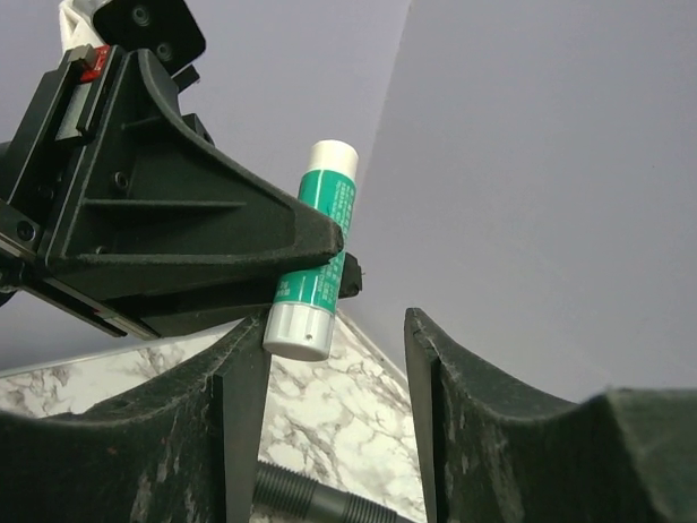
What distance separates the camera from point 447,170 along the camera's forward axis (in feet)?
2.297

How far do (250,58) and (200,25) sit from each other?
7.7 centimetres

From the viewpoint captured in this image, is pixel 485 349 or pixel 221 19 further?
pixel 485 349

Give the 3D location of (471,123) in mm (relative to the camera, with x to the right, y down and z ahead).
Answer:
(183, -205, 656)

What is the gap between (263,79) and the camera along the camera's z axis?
0.632 metres

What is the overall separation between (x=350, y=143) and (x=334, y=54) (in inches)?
6.05

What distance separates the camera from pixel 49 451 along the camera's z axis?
0.046m

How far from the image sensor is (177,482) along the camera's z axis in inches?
2.70

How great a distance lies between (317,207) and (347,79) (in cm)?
63.0

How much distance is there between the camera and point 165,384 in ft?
0.287

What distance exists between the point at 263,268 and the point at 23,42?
51.1 centimetres

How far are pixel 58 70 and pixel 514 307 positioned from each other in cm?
59.5

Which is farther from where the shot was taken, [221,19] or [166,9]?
[221,19]

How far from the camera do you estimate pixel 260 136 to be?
67.6 cm

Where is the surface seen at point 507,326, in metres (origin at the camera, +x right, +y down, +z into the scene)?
(0.232, 0.095, 0.641)

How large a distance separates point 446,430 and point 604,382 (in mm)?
563

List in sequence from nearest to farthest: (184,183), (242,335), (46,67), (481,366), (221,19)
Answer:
1. (481,366)
2. (242,335)
3. (184,183)
4. (46,67)
5. (221,19)

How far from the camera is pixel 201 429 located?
3.12 inches

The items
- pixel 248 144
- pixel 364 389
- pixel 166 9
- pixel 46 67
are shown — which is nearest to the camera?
pixel 166 9

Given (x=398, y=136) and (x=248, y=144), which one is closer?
(x=248, y=144)

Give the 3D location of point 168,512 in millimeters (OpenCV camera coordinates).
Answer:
(-28, 39, 69)

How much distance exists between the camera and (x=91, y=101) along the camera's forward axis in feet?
0.513

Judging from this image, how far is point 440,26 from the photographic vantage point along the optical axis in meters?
0.676
